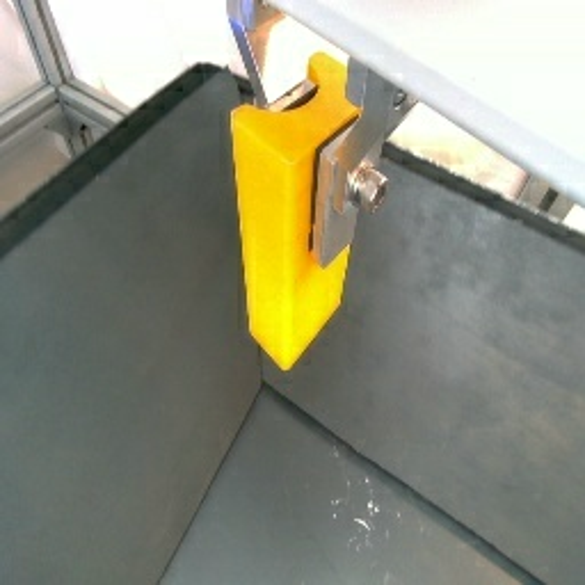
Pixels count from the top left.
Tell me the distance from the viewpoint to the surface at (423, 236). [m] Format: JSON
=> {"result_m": 0.32}
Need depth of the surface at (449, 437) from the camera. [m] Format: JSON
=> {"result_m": 0.31}
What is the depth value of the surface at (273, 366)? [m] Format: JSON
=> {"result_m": 0.36}
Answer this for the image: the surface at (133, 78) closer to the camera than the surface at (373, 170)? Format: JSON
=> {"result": false}
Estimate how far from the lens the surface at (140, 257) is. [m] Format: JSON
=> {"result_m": 0.29}
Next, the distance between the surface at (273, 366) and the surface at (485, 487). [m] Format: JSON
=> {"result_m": 0.21}
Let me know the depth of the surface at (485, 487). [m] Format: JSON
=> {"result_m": 0.31}
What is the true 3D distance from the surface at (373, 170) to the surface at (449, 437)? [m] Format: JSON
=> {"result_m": 0.27}
